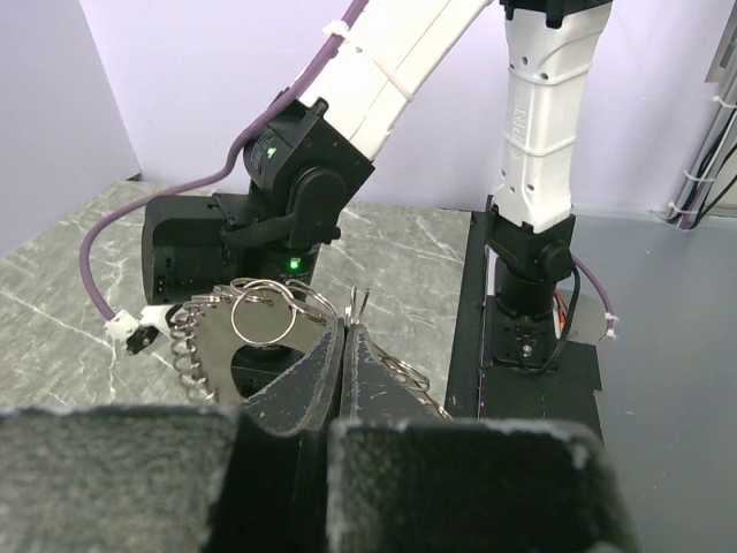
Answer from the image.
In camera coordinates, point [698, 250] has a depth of 650 mm.
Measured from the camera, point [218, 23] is 723 mm away.
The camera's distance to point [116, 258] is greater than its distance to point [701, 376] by 216 mm.
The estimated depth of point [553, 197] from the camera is 429 mm.
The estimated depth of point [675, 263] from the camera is 630 mm.
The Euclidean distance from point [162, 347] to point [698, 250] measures 748 mm.
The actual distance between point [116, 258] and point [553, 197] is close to 625 mm.
